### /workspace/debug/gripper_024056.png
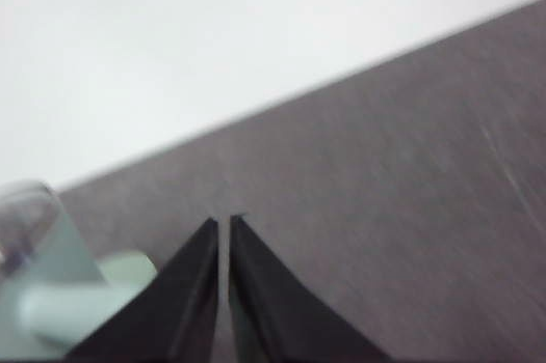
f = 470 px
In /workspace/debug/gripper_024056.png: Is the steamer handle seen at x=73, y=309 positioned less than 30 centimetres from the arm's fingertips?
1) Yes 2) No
1
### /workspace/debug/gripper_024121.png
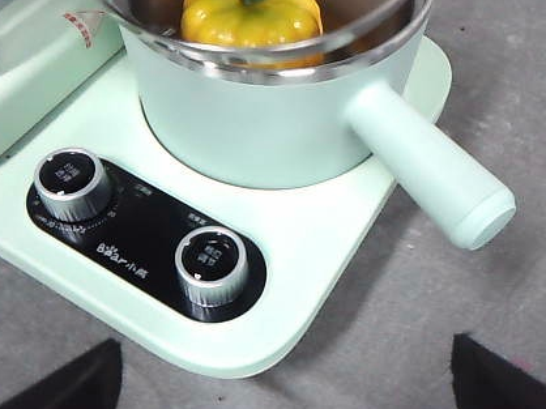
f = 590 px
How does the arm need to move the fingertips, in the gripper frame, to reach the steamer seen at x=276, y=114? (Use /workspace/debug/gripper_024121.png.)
Left: 0.4 centimetres, up: 1.9 centimetres, forward: 15.8 centimetres.
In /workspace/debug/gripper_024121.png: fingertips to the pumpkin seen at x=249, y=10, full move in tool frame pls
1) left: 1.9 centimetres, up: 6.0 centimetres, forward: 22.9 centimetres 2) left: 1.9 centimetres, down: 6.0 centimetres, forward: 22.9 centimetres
1
